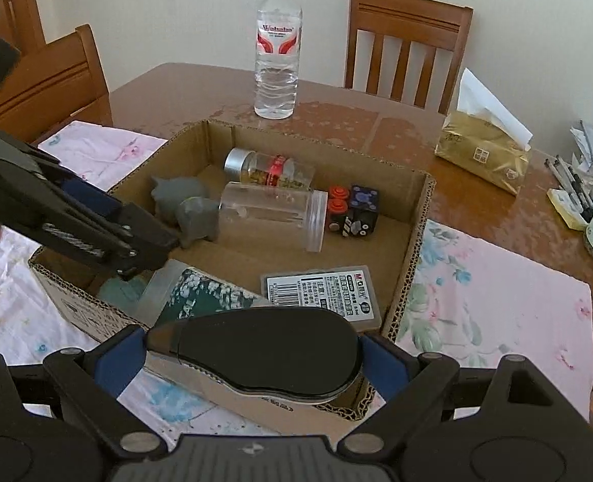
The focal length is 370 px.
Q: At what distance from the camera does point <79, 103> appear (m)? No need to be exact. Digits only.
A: 0.60
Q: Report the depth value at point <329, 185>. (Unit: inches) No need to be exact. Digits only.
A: 15
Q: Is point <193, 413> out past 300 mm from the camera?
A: nope
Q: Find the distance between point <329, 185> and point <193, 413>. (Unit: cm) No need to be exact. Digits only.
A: 25
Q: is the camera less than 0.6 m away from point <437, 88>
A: nope
